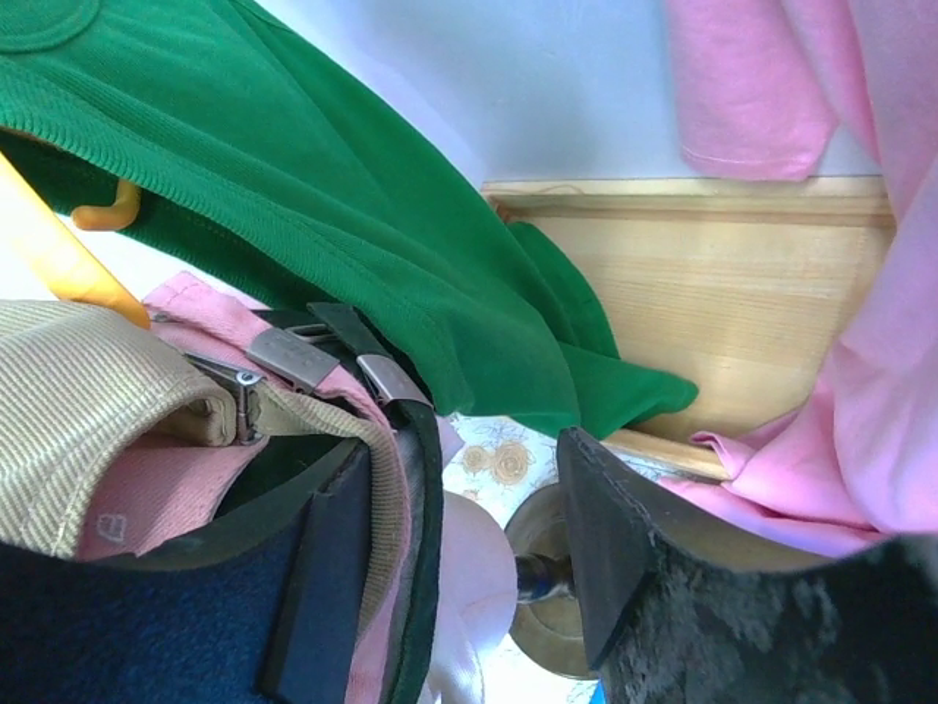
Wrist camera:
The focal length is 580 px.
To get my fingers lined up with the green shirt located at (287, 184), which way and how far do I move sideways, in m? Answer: It's 0.071 meters to the left.
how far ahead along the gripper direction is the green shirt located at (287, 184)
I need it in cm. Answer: Approximately 10.9 centimeters.
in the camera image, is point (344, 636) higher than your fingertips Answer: No.
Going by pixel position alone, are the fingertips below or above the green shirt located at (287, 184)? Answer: The fingertips appear below the green shirt located at (287, 184) in the image.
